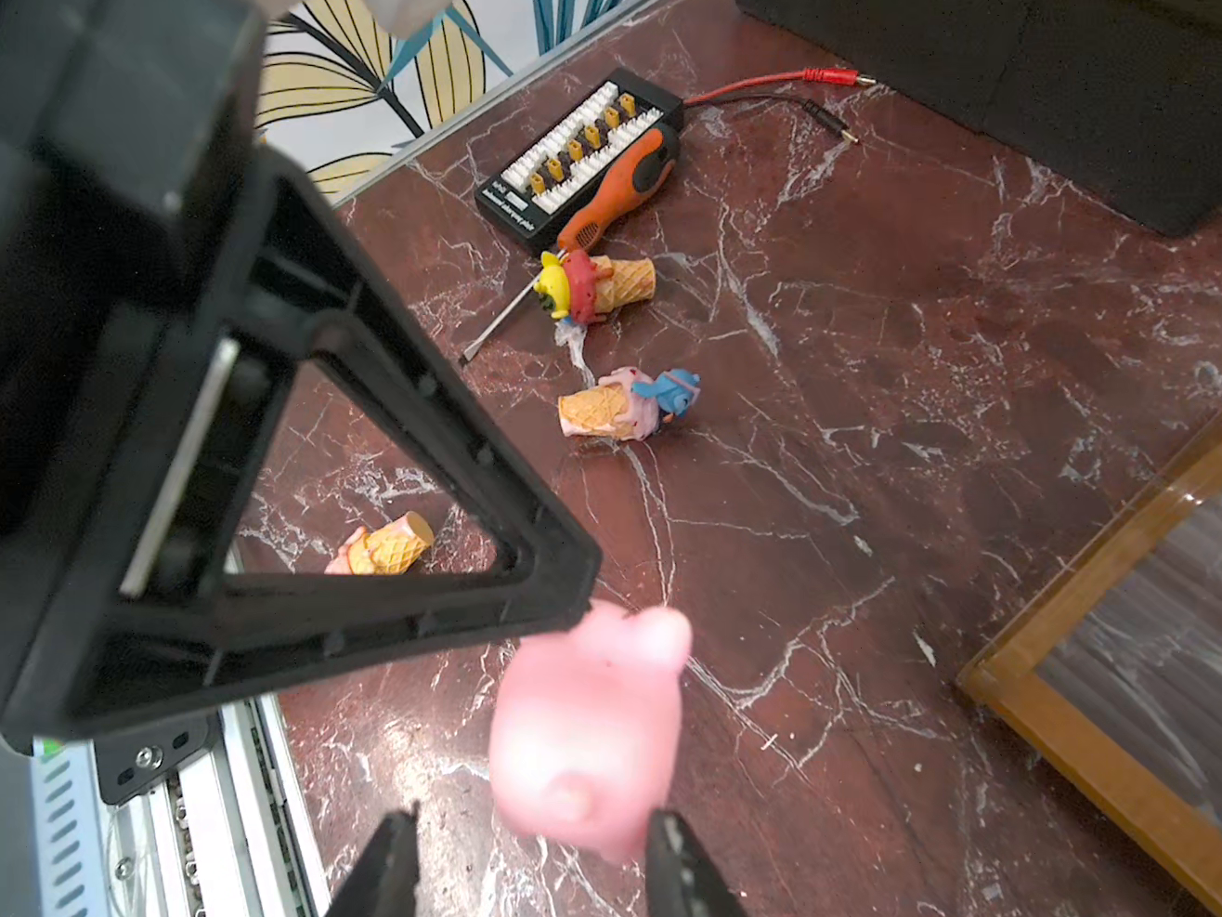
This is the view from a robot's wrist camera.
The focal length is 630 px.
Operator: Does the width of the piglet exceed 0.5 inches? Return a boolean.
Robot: True
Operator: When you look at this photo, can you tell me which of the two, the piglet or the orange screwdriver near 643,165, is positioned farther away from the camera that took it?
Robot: Probably the orange screwdriver.
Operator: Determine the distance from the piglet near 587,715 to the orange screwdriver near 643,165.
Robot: Roughly 15 inches in a straight line.
